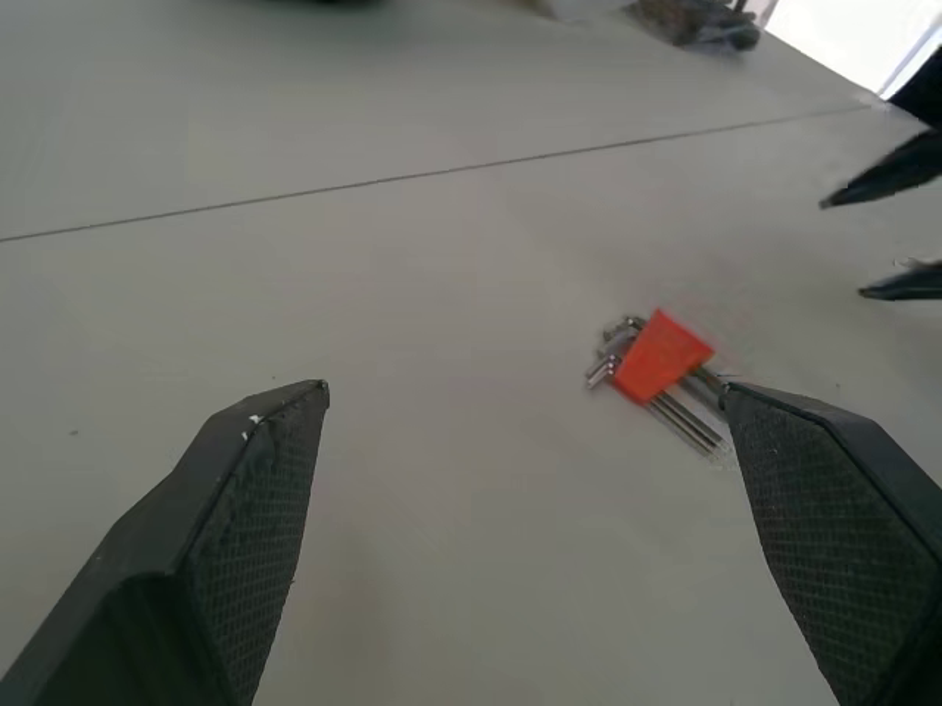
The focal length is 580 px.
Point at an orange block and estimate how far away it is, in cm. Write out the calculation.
Pixel: (666, 352)
Endpoints: (632, 345), (679, 379)
Size in pixels = √((679 - 632)² + (379 - 345)²) = 58 px
Physical size ≈ 2.2 cm
Depth = focal length × physical size / size in pixels = 580 × 2.2 / 58 = 22.0 cm
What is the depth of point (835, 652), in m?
0.069
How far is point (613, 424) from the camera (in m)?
0.202
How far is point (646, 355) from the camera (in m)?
0.224
